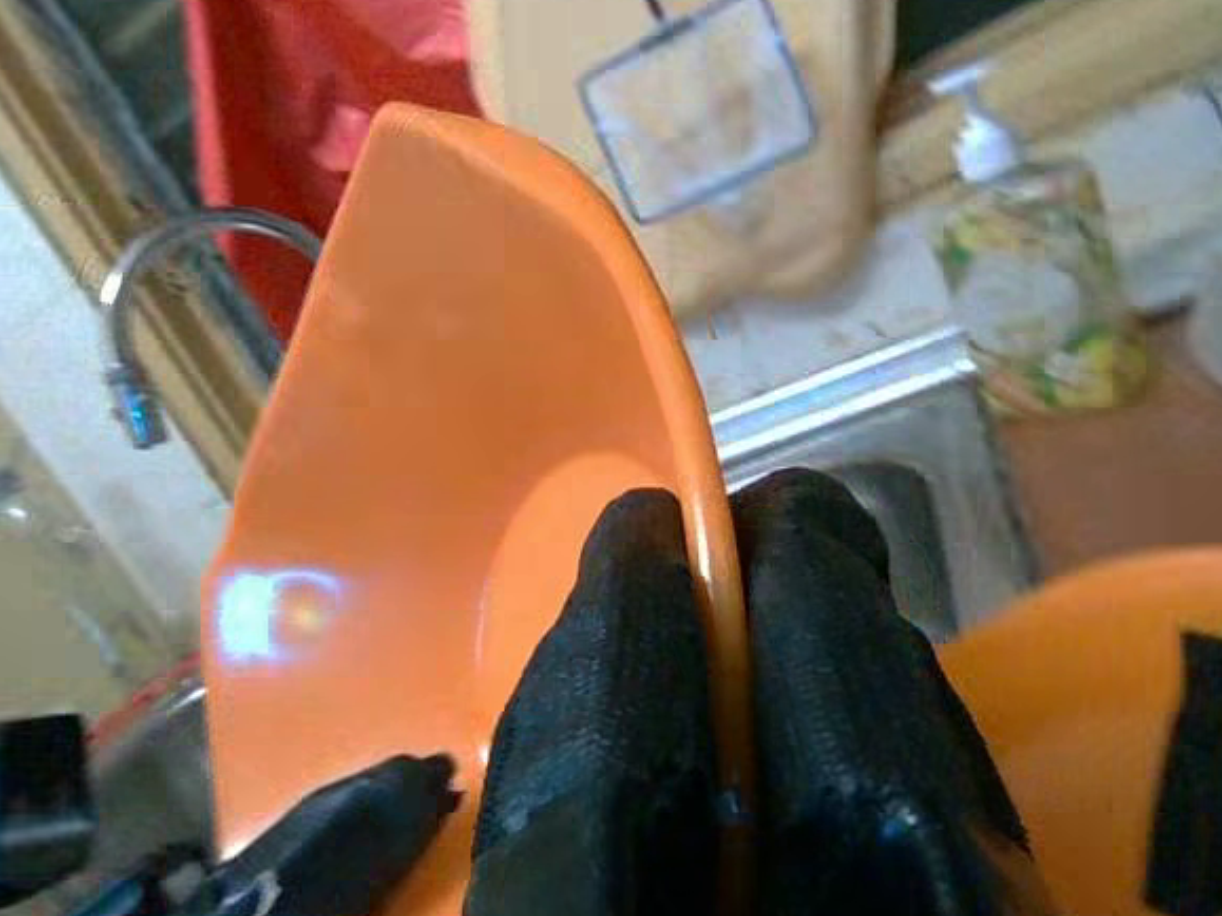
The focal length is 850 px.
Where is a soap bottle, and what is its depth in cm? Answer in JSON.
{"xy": [1022, 250], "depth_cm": 41.7}
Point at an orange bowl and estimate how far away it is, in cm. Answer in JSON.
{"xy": [486, 378], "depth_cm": 18.8}
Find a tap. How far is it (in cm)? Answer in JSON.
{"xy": [125, 376], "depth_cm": 55.0}
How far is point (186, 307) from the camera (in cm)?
80.1
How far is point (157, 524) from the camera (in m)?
0.88
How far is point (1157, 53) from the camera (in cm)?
48.3
